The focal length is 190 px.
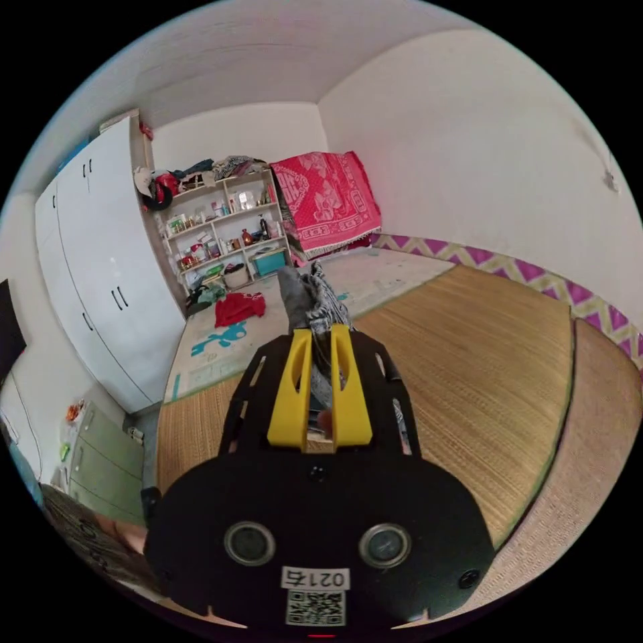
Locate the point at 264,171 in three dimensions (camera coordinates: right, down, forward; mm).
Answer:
(-719, -1897, 1785)

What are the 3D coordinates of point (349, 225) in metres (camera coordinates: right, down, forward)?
(0.304, -1.254, 2.129)

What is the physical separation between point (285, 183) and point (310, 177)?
0.996 feet

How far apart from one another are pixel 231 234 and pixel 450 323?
2.53 metres

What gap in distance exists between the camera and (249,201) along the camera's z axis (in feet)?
6.57

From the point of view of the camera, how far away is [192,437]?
23.09 inches

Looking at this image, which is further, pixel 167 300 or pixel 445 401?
pixel 167 300

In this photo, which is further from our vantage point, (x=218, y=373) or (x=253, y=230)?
(x=253, y=230)

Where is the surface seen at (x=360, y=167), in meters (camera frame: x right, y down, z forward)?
(0.458, -2.066, 1.916)

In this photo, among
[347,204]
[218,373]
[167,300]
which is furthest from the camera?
[347,204]

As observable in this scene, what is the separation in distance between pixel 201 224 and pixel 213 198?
1.420 feet

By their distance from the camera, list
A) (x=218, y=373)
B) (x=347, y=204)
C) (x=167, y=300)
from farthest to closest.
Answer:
(x=347, y=204)
(x=167, y=300)
(x=218, y=373)

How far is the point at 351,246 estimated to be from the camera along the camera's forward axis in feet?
7.79

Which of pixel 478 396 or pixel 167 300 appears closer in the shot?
pixel 478 396

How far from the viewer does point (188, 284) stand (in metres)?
2.09

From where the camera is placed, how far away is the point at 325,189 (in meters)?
1.90

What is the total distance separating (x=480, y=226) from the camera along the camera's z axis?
1.19 metres

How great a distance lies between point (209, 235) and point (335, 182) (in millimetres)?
1718

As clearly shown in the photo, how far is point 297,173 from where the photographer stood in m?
1.75

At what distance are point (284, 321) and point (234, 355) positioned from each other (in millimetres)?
402

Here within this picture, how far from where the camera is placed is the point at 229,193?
1867mm

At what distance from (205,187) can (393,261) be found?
2355mm

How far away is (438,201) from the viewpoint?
1.43 metres
